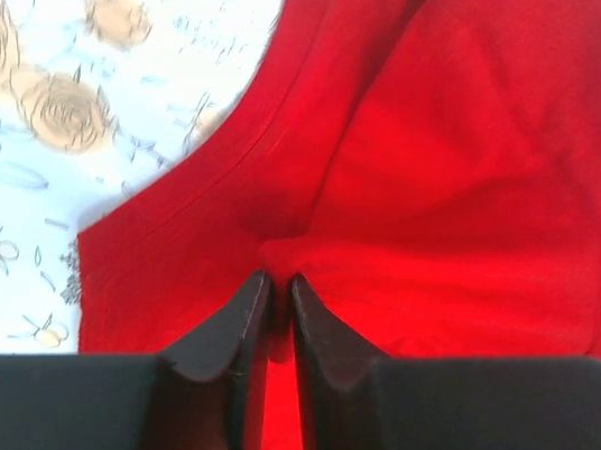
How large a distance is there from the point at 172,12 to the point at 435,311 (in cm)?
16.4

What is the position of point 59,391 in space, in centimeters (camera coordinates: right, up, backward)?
(-1.8, -1.2, -3.1)

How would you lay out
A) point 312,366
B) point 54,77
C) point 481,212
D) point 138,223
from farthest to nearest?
point 481,212
point 138,223
point 54,77
point 312,366

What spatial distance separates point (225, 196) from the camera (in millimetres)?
175

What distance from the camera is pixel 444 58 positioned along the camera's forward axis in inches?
6.51

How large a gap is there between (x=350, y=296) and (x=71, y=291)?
4.70 inches

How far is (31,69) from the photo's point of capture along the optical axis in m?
0.147

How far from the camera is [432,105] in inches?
6.76

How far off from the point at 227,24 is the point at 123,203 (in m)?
0.078

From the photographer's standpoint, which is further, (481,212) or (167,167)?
(481,212)

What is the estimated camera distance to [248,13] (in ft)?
0.504

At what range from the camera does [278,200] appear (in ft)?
0.590

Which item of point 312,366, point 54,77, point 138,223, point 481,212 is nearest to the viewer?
point 312,366

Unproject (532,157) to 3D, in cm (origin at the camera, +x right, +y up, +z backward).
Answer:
(9.9, 2.9, -19.2)

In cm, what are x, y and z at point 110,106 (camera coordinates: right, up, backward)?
(-6.9, 4.3, -15.7)

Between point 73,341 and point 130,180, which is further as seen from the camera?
point 73,341

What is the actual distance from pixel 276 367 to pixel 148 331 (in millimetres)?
59

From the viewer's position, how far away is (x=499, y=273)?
20.2 centimetres

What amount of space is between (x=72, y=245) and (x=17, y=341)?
5.4 cm

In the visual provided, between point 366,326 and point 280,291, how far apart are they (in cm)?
5.1

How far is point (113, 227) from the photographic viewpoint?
17.2 centimetres

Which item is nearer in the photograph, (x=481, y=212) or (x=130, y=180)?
(x=130, y=180)

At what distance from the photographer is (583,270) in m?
0.214
